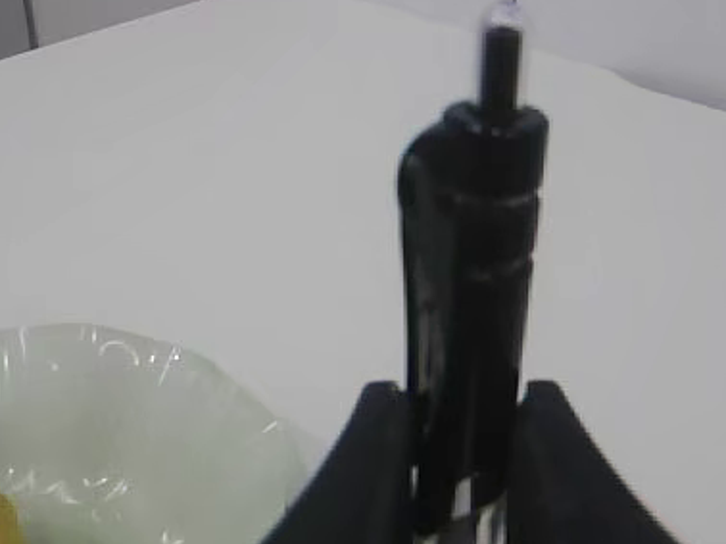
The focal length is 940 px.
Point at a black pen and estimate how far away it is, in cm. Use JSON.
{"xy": [471, 172], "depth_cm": 9.8}
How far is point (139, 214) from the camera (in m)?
0.61
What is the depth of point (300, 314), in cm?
52.9
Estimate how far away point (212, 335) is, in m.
0.51
